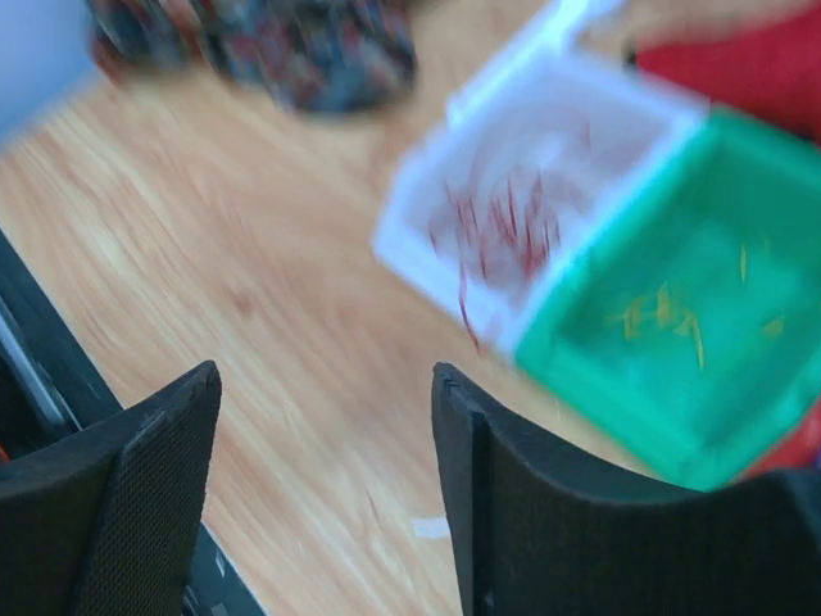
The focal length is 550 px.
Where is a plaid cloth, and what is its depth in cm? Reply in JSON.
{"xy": [321, 50], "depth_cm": 48.9}
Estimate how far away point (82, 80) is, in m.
0.609
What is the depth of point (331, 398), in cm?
37.3
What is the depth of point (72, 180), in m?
0.518
